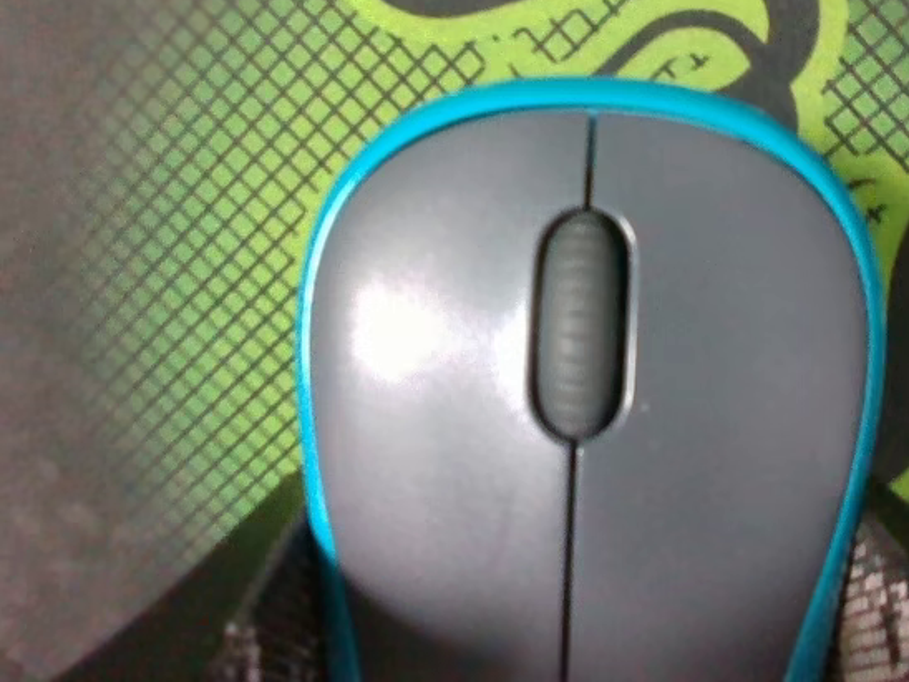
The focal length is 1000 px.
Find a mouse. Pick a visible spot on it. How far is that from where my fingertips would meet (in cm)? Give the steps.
Where the fingertips would meet: at (565, 547), depth ≈ 12.0 cm
Mouse: at (591, 316), depth ≈ 10.1 cm
Ahead = object depth - fingertip depth = 10.1 - 12.0 = -1.9 cm
Right of the fingertips ≈ 0.2 cm
Down from the fingertips ≈ -2.8 cm
Straight-line distance = √(ahead² + right² + down²) = √((-1.9)² + 0.2² + (-2.8)²) = 3.4 cm
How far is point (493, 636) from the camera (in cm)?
10.4
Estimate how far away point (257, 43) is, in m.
0.149
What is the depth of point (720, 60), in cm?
14.1
